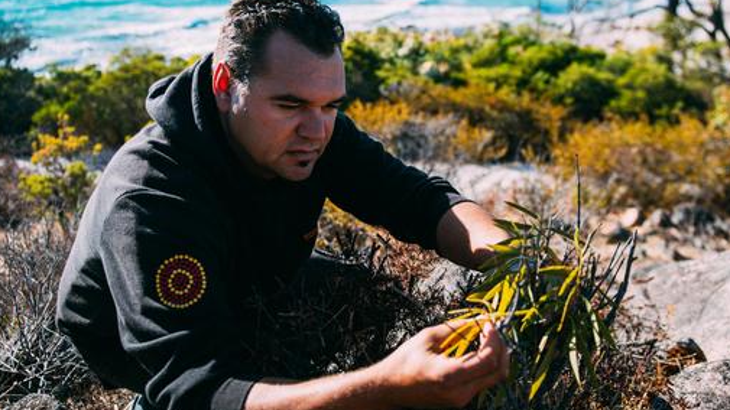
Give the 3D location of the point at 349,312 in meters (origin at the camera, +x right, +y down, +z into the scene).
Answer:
(-0.05, 0.34, 2.35)

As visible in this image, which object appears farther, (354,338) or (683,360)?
(683,360)

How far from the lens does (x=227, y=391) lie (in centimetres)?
183

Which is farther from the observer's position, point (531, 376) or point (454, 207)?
point (454, 207)

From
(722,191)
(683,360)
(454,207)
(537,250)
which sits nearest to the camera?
(537,250)

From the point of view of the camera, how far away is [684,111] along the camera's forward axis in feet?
37.2

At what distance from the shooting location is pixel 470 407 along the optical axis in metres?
2.21

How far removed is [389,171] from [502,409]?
105cm

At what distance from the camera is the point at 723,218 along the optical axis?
748 cm

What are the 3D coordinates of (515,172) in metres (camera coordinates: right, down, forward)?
(1.69, -0.37, 8.44)

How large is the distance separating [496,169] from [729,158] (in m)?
2.40

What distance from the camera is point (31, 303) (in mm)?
3496

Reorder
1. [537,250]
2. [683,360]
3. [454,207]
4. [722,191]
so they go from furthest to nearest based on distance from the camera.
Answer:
[722,191]
[683,360]
[454,207]
[537,250]

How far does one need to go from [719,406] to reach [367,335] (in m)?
1.34

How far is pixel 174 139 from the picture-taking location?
2290 mm

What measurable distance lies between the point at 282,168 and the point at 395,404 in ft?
3.03

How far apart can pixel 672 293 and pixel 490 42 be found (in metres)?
9.65

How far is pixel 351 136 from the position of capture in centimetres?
286

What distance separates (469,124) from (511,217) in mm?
3451

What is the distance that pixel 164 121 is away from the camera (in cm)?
233

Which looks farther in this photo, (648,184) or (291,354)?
(648,184)

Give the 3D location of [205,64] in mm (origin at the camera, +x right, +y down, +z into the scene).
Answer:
(-515, -457, 2468)

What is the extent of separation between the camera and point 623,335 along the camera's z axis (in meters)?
3.56
